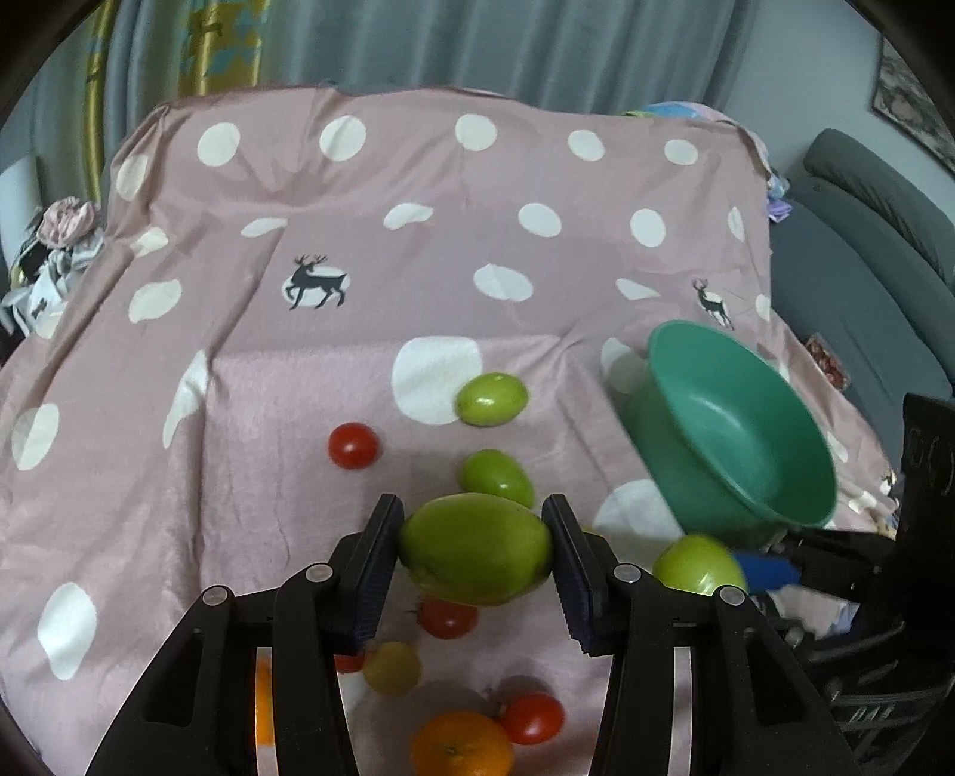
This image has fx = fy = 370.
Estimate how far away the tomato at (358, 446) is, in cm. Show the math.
True size: about 3.1 cm
Opposite edges: (327, 446), (379, 446)
Apparent size = 379 - 327 = 52 px
Depth = focal length * true size / apparent size = 370 * 3.1 / 52 = 22.1 cm
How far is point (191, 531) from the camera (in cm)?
14.1
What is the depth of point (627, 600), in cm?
6.8
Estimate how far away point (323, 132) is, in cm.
37.5
